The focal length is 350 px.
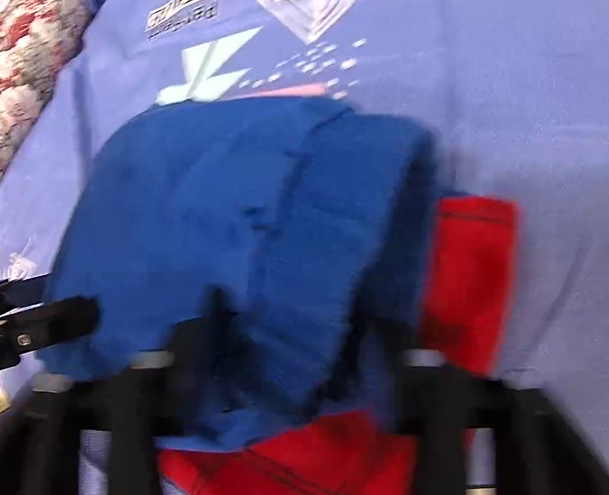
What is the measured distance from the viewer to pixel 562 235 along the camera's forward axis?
0.393 feet

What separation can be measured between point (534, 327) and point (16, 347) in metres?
0.213

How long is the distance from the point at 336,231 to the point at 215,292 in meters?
0.044

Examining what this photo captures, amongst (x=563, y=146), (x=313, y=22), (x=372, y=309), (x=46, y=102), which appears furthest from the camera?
(x=46, y=102)

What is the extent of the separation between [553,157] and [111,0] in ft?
2.205

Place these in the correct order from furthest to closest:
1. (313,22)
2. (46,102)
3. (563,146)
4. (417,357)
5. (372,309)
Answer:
(46,102) → (313,22) → (563,146) → (372,309) → (417,357)

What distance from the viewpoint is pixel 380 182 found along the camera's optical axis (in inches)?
3.97

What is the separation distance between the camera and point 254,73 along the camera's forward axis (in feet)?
0.768

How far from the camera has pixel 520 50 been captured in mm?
152

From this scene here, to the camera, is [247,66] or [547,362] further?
[247,66]

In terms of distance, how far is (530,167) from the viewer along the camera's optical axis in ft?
0.442

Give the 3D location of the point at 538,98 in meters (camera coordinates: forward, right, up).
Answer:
(0.141, 0.125, 0.073)

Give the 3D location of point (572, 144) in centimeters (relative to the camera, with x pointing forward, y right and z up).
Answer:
(12.7, 13.1, 4.5)

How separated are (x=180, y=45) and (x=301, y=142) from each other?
275 millimetres

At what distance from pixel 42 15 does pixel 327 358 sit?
2.291 feet

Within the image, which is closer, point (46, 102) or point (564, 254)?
point (564, 254)

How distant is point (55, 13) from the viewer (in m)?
0.399

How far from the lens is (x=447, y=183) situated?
0.150 metres

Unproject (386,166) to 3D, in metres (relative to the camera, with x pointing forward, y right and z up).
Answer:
(0.102, 0.025, 0.024)

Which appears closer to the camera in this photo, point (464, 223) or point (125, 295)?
point (464, 223)

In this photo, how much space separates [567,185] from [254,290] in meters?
0.142

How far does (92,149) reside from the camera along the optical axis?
30.4 cm

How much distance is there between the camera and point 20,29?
14.52 inches
